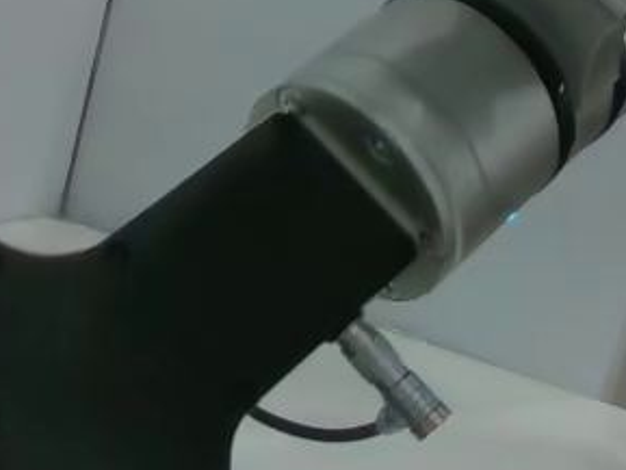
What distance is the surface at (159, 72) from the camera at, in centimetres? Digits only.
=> 90.7
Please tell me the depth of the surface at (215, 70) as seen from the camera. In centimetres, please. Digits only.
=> 89.4
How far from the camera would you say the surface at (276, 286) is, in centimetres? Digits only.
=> 27.2
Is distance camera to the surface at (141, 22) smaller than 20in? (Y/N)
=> N
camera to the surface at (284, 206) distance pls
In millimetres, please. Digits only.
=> 276
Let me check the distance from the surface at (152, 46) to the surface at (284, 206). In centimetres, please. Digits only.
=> 65.1
